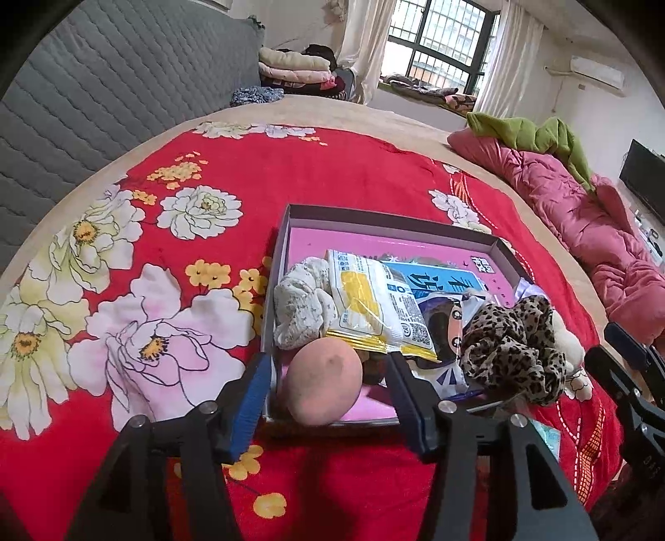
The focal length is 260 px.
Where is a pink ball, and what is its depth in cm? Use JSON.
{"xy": [324, 374], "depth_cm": 11.2}
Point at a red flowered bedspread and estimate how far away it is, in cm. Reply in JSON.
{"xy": [139, 311], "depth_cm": 16.7}
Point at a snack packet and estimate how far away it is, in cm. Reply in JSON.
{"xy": [379, 318], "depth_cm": 15.7}
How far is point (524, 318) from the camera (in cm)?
15.1
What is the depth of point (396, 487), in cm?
12.0
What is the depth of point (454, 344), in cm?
15.8
